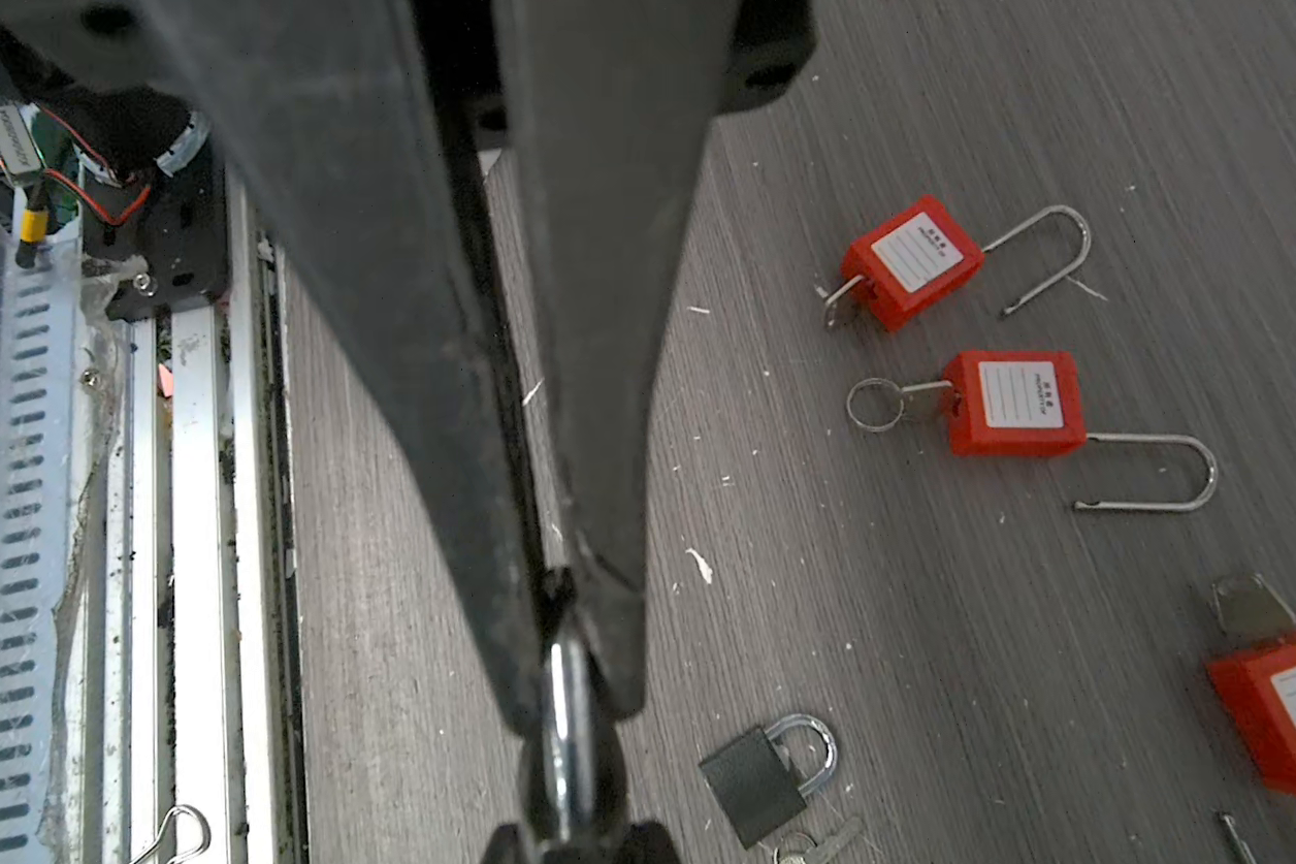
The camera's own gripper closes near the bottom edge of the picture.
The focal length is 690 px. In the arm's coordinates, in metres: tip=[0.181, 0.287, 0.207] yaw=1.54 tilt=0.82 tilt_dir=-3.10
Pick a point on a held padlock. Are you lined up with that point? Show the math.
Held padlock: pixel (564, 755)
Where the gripper would land if lowered vertically: (570, 854)
Gap right in the picture ≈ 0.003 m
Gap up in the picture ≈ 0.012 m
Picture right, in the arm's axes = (cos(yaw), sin(yaw)) = (cos(1.54), sin(1.54)) = (0.031, 1.000)
Picture up, in the arm's axes = (-sin(yaw), cos(yaw)) = (-1.000, 0.031)
Move = gap right · picture right + gap up · picture up = 0.003 · (0.031, 1.000) + 0.012 · (-1.000, 0.031) = (-0.012, 0.003) m
Goal = tip + move = (0.181, 0.287) + (-0.012, 0.003) = (0.169, 0.290) m
Length of the move = √((-0.012)² + 0.003²) = 0.012 m
Lined up (within 0.02 m)? 0.012 < 0.02, so yes
